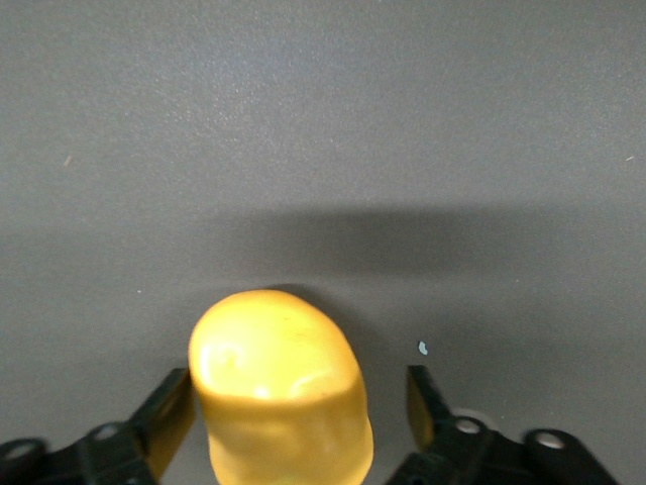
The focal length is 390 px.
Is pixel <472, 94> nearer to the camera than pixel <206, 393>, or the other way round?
Pixel <206, 393> is nearer the lens.
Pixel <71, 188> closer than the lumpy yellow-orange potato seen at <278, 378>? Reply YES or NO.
NO
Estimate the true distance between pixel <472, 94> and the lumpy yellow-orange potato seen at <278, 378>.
About 128mm.
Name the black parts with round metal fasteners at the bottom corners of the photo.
gripper fingers
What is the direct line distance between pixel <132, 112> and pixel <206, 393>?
roughly 110mm
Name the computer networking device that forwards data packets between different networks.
a router
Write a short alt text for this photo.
A smooth, glossy yellow object sits between two black gripper fingers over a plain grey surface.
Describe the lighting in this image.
Light from above leaves bright highlights on the glossy object and soft dark shadows on the grey surface.
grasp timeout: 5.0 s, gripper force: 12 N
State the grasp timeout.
5.0 s
